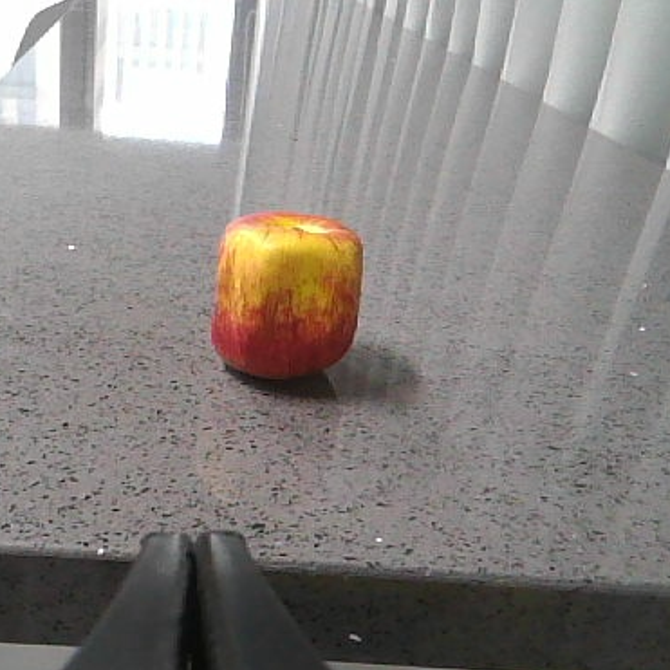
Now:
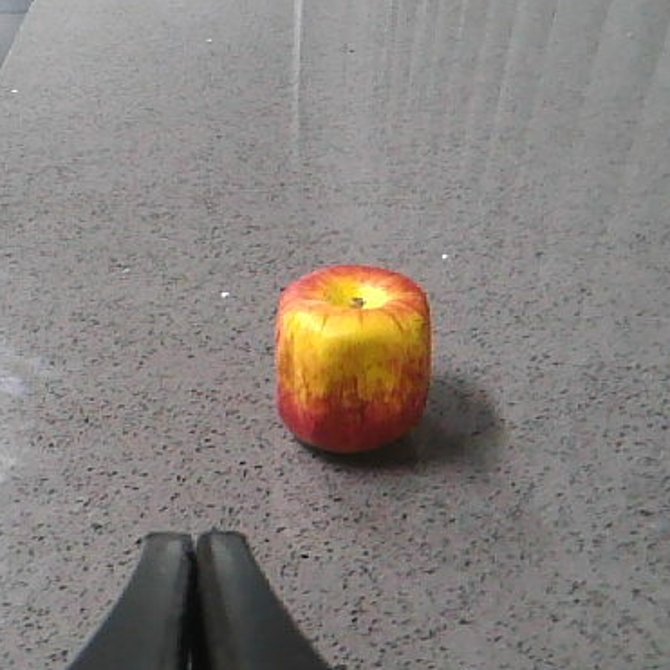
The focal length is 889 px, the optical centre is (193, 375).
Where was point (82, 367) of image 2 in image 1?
[21, 304]
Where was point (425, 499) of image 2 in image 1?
[347, 420]
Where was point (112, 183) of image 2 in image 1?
[66, 192]
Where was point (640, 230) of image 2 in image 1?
[548, 272]
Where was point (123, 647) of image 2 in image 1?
on the gripper
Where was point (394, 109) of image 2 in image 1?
[332, 177]
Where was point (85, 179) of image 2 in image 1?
[40, 187]
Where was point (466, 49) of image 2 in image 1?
[398, 150]
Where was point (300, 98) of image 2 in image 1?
[247, 160]
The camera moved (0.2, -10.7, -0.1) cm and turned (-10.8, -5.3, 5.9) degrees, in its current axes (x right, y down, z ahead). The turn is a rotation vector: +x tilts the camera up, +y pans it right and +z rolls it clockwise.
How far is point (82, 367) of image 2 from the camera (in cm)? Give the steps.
Match in image 1: (21, 304)
Lens distortion: small
Without the rotation = (21, 304) rotated by (10.8, 5.3, -5.9) degrees = (86, 148)
Shift in y = 148 − 367 = -219 px
Pixels from centre = 148 − 375 = -227 px
Depth = (focal length × move down − pixels from centre × move ahead) / shift = (889 × (-10.7) − (-227) × (-0.1)) / (-219) = (-9512.3 − 22.7) / (-219) = -9535 / (-219) = 43.5 cm
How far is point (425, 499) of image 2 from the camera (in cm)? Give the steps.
Match in image 1: (347, 420)
Lens distortion: small
Without the rotation = (347, 420) rotated by (10.8, 5.3, -5.9) degrees = (431, 230)
Shift in y = 230 − 499 = -269 px
Pixels from centre = 230 − 375 = -145 px
Depth = (focal length × move down − pixels from centre × move ahead) / shift = (889 × (-10.7) − (-145) × (-0.1)) / (-269) = (-9512.3 − 14.5) / (-269) = -9526.8 / (-269) = 35.4 cm
